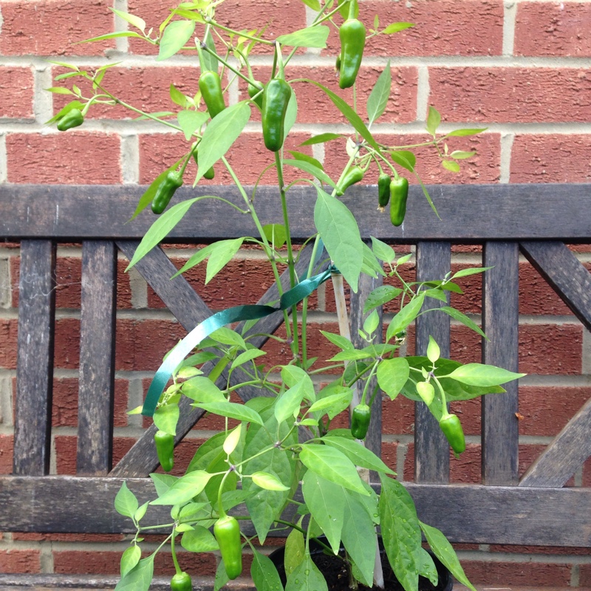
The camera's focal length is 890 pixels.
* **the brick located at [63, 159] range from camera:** 1208mm
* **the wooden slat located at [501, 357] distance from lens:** 1038mm
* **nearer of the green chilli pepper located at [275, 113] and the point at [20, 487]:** the green chilli pepper located at [275, 113]
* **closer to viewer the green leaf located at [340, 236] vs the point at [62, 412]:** the green leaf located at [340, 236]
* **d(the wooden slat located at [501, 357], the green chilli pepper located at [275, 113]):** 509mm
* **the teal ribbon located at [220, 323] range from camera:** 816mm
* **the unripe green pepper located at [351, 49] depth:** 693mm
